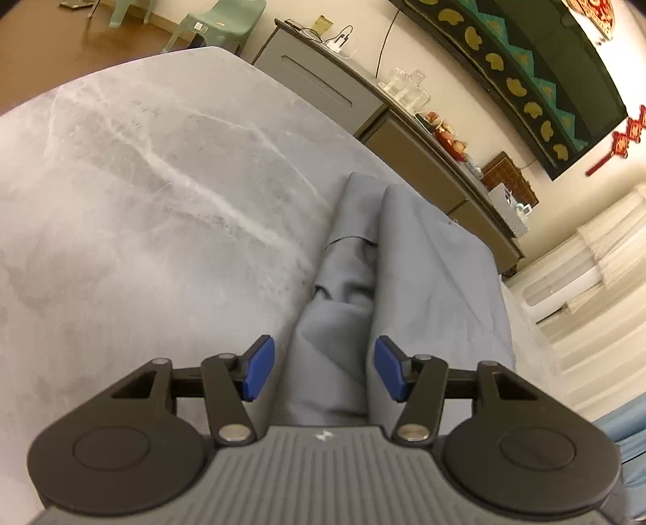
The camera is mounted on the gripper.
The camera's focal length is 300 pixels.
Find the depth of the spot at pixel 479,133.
147.6 centimetres
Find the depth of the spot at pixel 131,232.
13.4 centimetres
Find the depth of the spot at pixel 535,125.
124.3 centimetres
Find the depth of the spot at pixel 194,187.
17.6 centimetres
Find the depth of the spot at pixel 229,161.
21.2 centimetres
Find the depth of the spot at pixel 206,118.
22.6 centimetres
